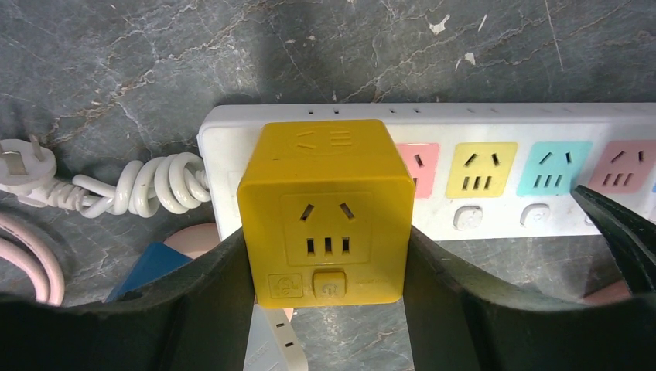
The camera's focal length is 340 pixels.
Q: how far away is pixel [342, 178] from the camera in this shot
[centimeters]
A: approximately 10.5 centimeters
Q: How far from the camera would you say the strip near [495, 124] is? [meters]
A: approximately 0.166 meters
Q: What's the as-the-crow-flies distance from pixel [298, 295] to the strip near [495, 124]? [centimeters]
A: approximately 12.5 centimeters
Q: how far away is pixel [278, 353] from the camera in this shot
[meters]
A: approximately 0.192 meters
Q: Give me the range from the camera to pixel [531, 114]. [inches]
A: approximately 6.7 inches
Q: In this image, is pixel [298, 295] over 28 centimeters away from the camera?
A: no
